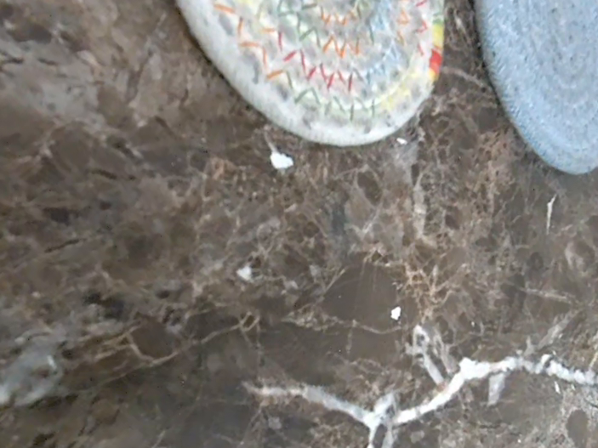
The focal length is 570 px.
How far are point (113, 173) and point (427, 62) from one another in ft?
0.36

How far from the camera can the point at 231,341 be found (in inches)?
5.42

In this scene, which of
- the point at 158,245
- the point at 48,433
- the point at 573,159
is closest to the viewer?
the point at 48,433

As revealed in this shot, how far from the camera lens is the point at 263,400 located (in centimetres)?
14.0

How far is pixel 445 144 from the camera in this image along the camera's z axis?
201mm

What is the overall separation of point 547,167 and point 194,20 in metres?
0.17

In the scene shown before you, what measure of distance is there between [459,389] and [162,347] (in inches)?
4.19

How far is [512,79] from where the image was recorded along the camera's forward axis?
8.67 inches

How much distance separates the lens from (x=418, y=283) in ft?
0.60

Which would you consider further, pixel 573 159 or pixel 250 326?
pixel 573 159

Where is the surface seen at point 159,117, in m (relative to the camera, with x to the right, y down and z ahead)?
(-0.032, -0.022, 0.137)

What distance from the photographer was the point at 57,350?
113mm

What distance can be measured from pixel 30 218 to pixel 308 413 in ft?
0.27

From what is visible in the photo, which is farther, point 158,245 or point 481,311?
point 481,311

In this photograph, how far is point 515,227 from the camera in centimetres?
22.1

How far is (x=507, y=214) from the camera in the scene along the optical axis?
218 millimetres

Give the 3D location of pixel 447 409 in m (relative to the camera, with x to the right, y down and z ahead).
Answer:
(0.049, 0.057, 0.181)

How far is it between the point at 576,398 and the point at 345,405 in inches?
5.05

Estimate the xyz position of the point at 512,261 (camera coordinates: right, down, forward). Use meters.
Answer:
(0.081, 0.014, 0.216)

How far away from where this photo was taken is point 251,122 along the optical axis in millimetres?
153

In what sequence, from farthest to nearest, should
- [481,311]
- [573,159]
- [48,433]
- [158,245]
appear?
1. [573,159]
2. [481,311]
3. [158,245]
4. [48,433]

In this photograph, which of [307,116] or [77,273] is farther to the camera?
[307,116]

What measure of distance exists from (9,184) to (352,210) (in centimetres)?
9.1
